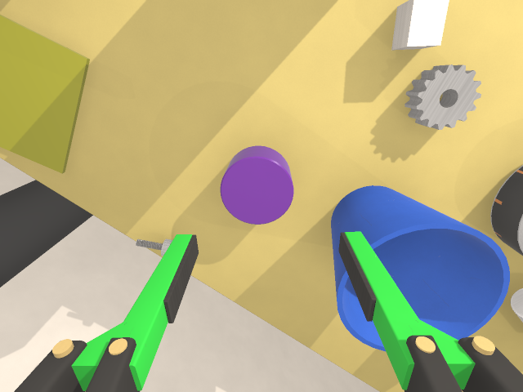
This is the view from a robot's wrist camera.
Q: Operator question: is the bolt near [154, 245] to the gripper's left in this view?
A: Yes
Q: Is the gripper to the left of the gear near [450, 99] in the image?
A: Yes
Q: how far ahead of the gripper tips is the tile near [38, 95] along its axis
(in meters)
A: 0.092 meters
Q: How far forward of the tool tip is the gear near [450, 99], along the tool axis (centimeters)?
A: 8.0 centimeters
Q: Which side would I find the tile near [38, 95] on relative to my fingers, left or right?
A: Left
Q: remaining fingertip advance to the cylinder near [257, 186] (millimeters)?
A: 59 millimeters
